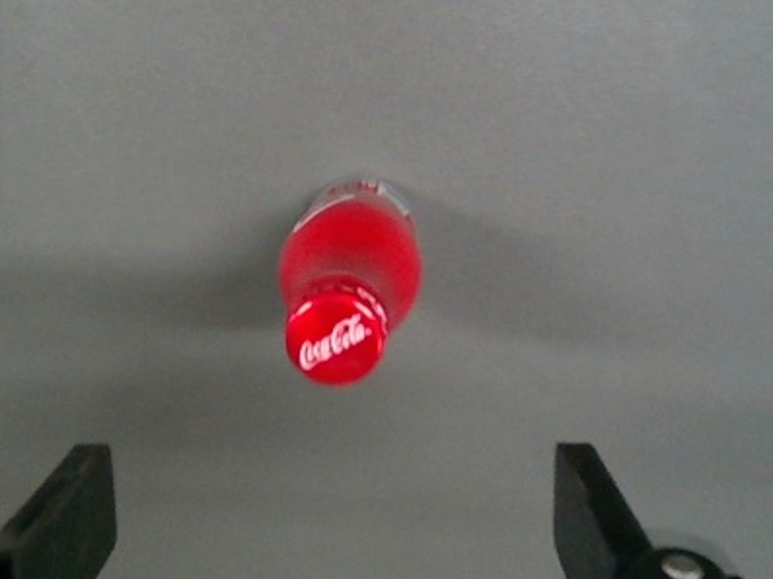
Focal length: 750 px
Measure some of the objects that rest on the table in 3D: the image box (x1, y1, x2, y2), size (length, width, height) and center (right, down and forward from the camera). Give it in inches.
1. red coca-cola bottle: [278, 179, 421, 384], [1.7, 1.6, 6.9], [-0.5, -0.7, 11.2] in

